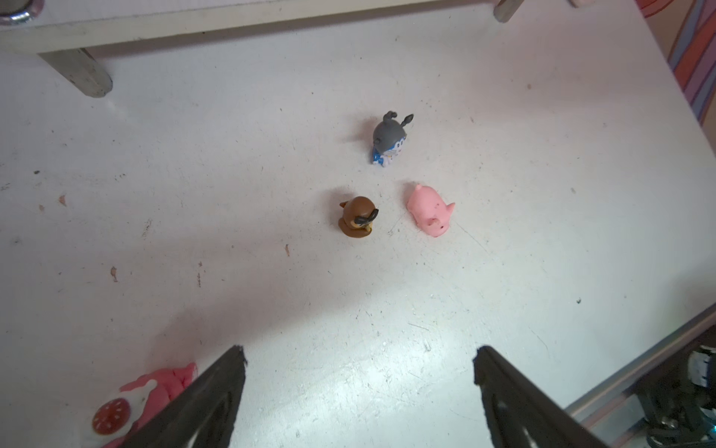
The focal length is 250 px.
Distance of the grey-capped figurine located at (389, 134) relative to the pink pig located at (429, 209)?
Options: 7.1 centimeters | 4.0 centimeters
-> 7.1 centimeters
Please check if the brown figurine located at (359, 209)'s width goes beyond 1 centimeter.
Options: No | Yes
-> Yes
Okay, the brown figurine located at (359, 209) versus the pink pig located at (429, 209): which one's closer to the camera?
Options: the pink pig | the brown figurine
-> the brown figurine
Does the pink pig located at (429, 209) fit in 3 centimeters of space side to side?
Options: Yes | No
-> No
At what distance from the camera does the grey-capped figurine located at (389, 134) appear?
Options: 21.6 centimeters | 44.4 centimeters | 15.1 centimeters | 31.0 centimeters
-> 21.6 centimeters
